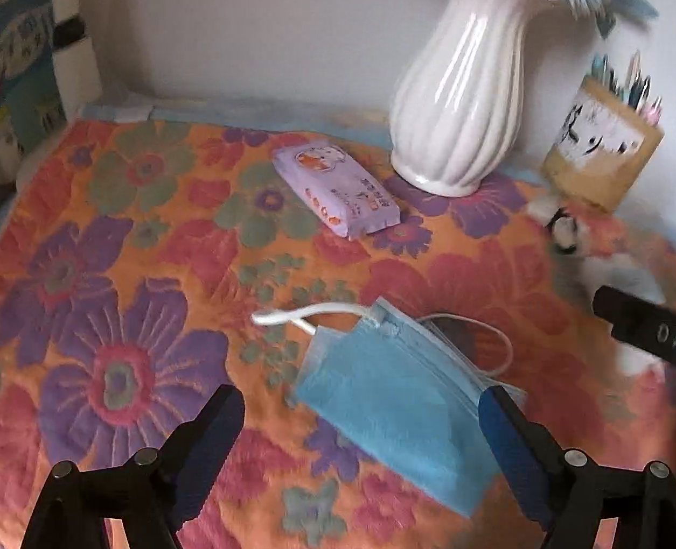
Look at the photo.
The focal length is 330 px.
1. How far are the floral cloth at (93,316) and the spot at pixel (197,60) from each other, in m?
0.277 meters.
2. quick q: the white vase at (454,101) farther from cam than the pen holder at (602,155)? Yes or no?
No.
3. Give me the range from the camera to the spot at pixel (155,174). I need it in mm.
214 millimeters.
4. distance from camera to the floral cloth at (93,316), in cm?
14.5 centimeters.
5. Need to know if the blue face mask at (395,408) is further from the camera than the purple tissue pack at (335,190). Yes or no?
No.
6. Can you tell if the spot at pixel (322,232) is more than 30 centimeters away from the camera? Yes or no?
No.
